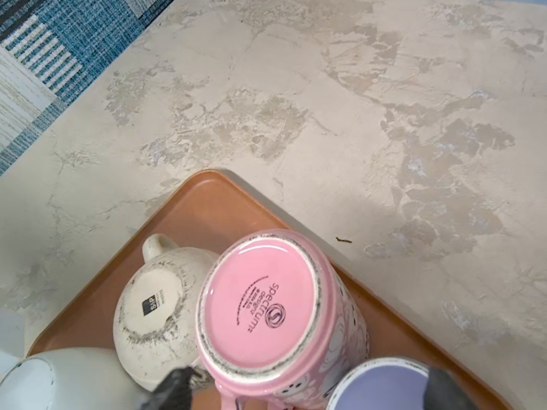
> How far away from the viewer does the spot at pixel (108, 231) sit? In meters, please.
0.452
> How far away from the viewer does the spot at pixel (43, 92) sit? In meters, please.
0.668
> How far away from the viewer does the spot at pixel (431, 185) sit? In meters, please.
0.320
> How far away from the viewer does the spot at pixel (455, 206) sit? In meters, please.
0.303
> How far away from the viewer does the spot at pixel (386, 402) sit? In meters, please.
0.182
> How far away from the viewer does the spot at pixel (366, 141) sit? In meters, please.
0.371
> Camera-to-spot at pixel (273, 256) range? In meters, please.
0.211
